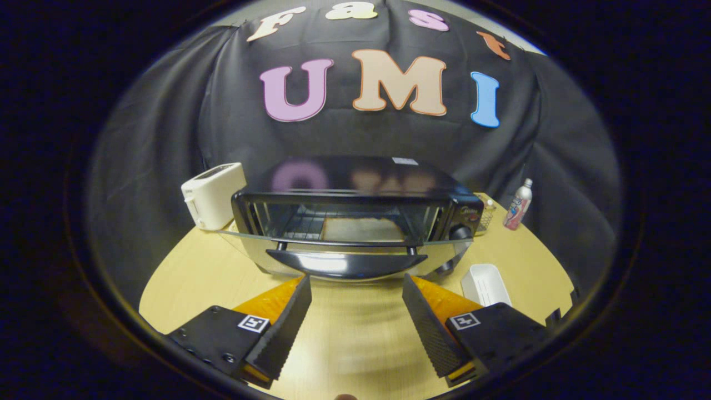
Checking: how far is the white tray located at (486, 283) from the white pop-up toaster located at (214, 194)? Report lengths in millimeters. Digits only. 657
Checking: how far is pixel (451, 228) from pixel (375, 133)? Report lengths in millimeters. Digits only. 539
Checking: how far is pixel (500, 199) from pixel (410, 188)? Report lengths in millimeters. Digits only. 861
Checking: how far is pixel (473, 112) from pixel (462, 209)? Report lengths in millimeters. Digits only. 664
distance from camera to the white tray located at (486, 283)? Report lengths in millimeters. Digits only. 254
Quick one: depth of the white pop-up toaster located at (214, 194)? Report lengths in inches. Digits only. 14.1
